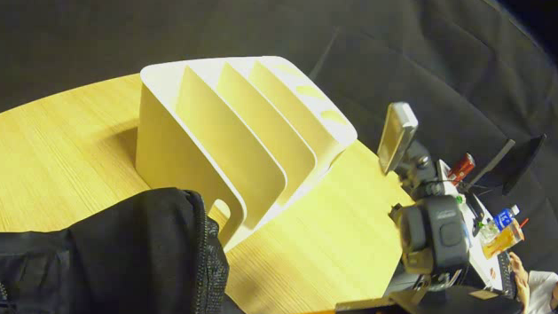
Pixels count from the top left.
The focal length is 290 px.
How far away from the viewer does the table at (7, 164) sit? Tell me briefly.
I'd say 291 mm.
How distant is the spot at pixel (243, 214) from the spot at pixel (176, 96)? Tell me briefly.
Around 227 mm.
how far away is the black schoolbag at (25, 306) from the spot at pixel (181, 33)
Tell me briefly.
Roughly 649 mm.
If I'm looking through this camera, how far away is the white bookshelf at (229, 137)? Tell me briefly.
Roughly 367 mm from the viewpoint.
From where this photo was taken, how far away is the spot at pixel (34, 312)? Tell me briefly.
Around 146 mm.
